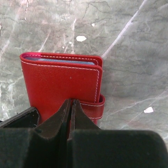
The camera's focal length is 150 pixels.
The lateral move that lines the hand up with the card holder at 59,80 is 1.1 cm left.
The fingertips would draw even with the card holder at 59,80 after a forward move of 1.0 cm.
